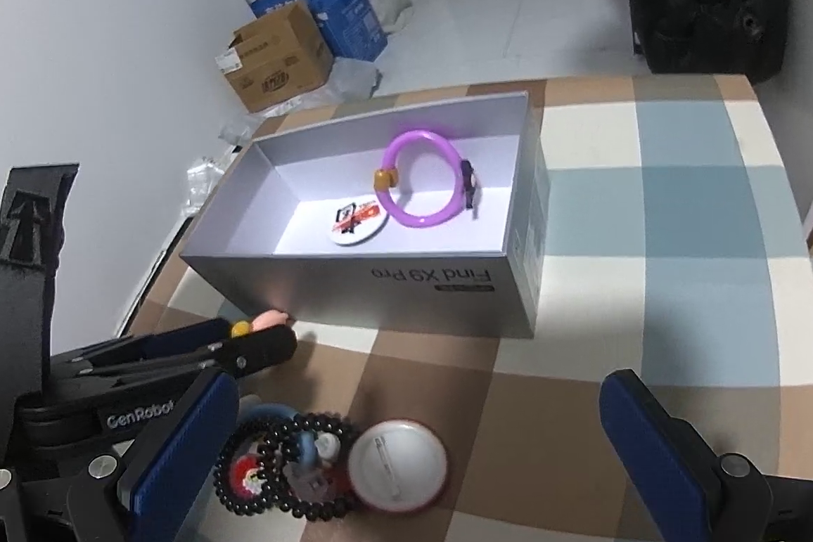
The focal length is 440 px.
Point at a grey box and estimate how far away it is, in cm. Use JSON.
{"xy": [465, 276], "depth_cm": 15.4}
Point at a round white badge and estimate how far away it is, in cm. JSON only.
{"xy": [399, 463], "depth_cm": 16.2}
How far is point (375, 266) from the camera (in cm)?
16.3
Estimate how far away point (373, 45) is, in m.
1.359
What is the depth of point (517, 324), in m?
0.175
